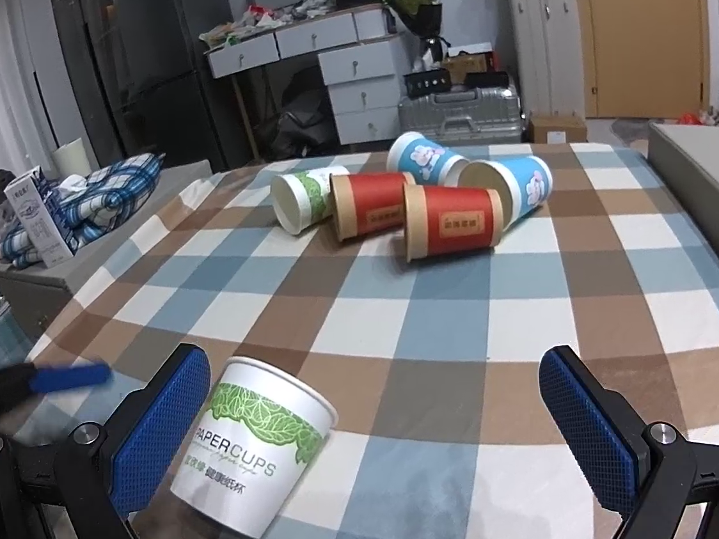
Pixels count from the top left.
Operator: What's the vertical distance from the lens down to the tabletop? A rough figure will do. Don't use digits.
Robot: twenty centimetres
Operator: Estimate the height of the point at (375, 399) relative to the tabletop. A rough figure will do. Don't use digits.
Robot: zero centimetres
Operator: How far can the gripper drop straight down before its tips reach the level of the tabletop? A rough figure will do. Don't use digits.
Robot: eleven centimetres
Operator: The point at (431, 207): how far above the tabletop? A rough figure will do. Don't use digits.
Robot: six centimetres
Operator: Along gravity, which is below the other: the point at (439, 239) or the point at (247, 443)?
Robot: the point at (439, 239)
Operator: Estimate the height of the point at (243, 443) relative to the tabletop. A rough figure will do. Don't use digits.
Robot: six centimetres
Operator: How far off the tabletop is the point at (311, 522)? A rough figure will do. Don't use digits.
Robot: zero centimetres
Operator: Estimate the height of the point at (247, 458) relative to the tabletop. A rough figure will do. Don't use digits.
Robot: five centimetres
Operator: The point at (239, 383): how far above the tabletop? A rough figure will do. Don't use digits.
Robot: seven centimetres
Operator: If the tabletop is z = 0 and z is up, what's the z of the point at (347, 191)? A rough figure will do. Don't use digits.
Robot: six centimetres
